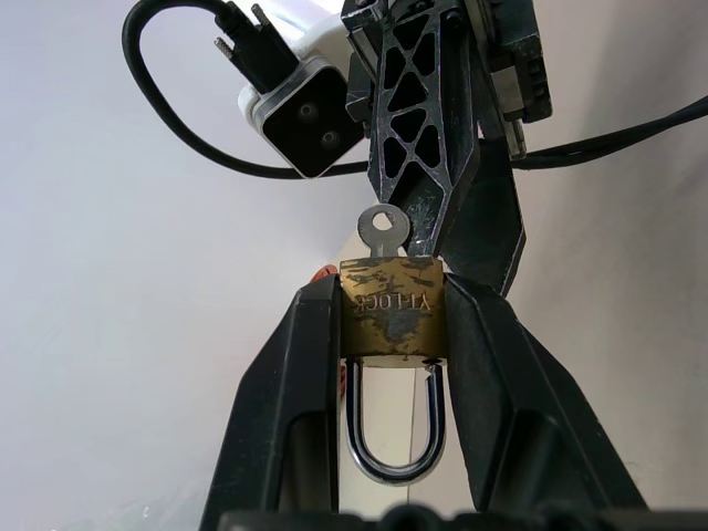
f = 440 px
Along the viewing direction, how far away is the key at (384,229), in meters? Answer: 0.104 meters or so.
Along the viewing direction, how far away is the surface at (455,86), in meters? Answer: 0.113 meters or so.
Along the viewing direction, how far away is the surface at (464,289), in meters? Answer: 0.086 meters or so.
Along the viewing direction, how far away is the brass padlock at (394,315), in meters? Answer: 0.091 meters or so.
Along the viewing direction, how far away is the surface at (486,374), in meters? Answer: 0.067 meters or so.
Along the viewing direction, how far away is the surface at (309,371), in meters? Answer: 0.064 meters or so.
